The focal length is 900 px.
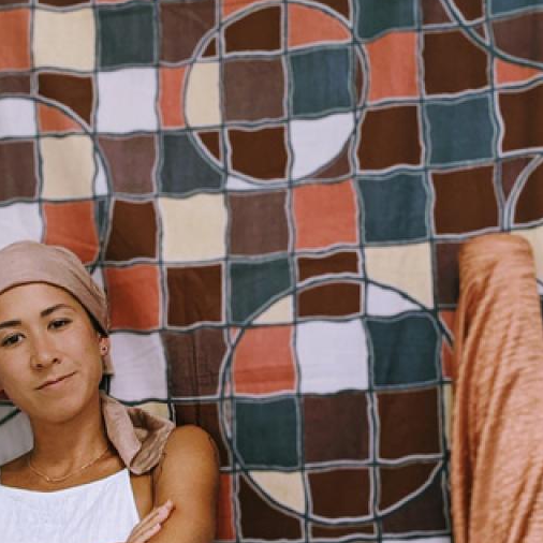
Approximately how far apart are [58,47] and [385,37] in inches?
26.6

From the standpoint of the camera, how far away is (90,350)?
1587 millimetres

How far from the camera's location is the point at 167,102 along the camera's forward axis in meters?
1.84

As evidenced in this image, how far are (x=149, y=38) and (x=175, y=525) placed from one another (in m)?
1.00

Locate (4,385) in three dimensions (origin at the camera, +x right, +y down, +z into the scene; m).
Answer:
(-0.47, 0.20, 1.59)

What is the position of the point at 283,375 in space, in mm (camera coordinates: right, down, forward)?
(24, 198, 1727)

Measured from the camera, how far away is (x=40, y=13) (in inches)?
74.6

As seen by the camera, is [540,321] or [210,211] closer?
[540,321]

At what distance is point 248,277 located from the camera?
69.5 inches

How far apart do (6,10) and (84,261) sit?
563 mm

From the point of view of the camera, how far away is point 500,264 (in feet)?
4.97

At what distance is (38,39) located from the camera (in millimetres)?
1889

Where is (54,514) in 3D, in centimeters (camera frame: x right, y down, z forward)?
(-37, 42, 153)

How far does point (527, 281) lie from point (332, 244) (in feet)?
1.30

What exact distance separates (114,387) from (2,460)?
27 cm

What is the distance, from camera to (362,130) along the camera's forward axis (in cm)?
175

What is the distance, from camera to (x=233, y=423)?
5.68 ft

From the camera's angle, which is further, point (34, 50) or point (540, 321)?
point (34, 50)

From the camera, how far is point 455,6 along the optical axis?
1.73 meters

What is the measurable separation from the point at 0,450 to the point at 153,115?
2.44 feet
